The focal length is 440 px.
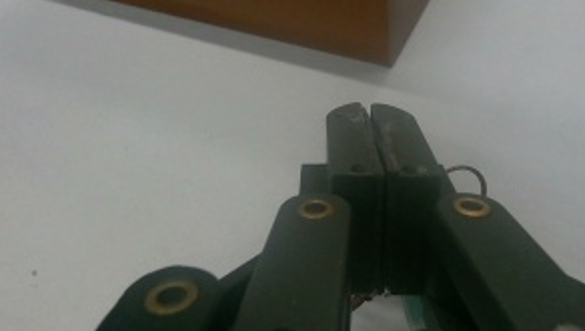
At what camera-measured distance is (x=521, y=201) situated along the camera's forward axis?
0.16 m

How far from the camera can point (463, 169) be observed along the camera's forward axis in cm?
16.8

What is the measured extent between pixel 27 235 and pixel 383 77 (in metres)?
0.17

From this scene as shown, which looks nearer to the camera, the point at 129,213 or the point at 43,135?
the point at 129,213

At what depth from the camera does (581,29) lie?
0.19 meters

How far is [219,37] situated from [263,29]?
0.03 meters

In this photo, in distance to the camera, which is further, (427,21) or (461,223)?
(427,21)

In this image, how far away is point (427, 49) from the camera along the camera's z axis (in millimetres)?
205

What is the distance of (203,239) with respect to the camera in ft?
0.59

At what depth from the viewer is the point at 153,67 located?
0.24m

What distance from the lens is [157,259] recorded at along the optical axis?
0.18 metres

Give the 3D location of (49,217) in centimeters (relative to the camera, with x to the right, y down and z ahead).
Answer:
(-10.6, 2.3, 20.4)

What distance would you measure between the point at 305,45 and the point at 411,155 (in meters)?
0.15

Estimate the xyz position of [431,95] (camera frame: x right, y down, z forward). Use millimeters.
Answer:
(63, -32, 190)

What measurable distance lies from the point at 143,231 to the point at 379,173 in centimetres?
13.4

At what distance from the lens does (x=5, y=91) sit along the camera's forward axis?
260 millimetres

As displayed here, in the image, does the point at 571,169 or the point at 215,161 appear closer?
the point at 571,169

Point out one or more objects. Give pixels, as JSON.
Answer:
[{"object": "metal ring", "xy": [465, 175]}]
